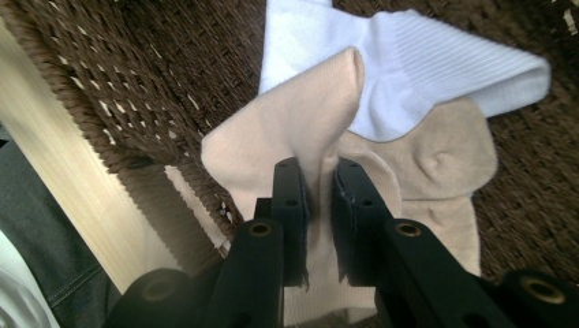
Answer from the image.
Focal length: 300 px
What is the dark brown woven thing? A wicker-style basket
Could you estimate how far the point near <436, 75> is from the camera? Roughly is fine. Maybe 8 inches.
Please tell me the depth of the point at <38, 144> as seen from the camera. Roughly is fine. 11 inches or so.
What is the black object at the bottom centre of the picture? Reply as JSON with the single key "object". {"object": "gripper"}
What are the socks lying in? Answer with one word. Basket
